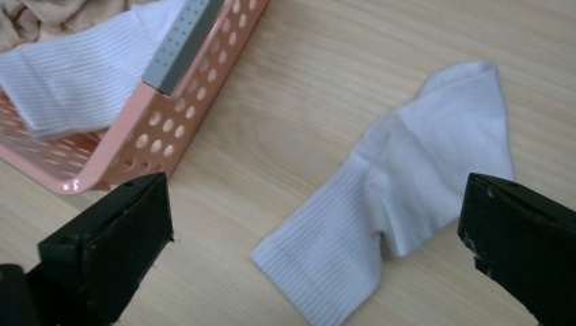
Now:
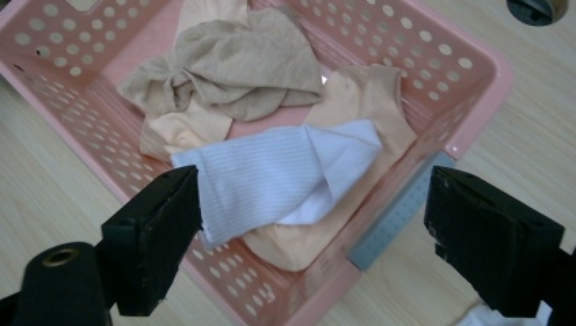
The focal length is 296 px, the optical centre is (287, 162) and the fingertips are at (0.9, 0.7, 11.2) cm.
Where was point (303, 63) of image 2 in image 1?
out of view
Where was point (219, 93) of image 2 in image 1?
[56, 8]
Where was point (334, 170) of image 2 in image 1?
[162, 34]
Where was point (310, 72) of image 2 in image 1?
out of view
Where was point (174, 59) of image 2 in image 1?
out of view
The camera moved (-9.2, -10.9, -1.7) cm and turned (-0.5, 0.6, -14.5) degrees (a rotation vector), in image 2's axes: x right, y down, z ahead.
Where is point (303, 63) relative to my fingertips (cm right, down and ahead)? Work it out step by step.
In image 1: out of view, so can't triangulate
Depth by eye: about 24.7 cm
Right of the camera = (x - centre x) * depth / focal length = (303 - 287) * 24.7 / 296 = 1.3 cm
Down from the camera = (y - centre y) * depth / focal length = (63 - 162) * 24.7 / 296 = -8.3 cm
From the fingertips = (right, down, depth) - fingertips = (1.3, -8.3, 24.7) - (0.9, 0.7, 11.2) = (0.4, -9.0, 13.5) cm
Between the fingers? no
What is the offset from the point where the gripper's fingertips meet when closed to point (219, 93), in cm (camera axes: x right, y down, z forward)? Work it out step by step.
In image 1: (56, 8)
Lens distortion: small
With the camera's turn undone = (56, 8) rotated by (0.5, -0.6, 14.5) degrees = (97, -51)
Parallax in y = -51 - 93 = -144 px
Pixels from centre = -51 - 162 = -213 px
Depth = (focal length * move down - pixels from centre * move ahead) / parallax = (296 * (-10.9) - (-213) * (-1.7)) / (-144) = (-3226.4 - 362.1) / (-144) = -3588.5 / (-144) = 24.9 cm
Right of the camera = (x - centre x) * depth / focal length = (219 - 287) * 24.9 / 296 = -5.7 cm
Down from the camera = (y - centre y) * depth / focal length = (93 - 162) * 24.9 / 296 = -5.8 cm
From the fingertips = (right, down, depth) - fingertips = (-5.7, -5.8, 24.9) - (0.9, 0.7, 11.2) = (-6.6, -6.5, 13.7) cm
Between the fingers? no
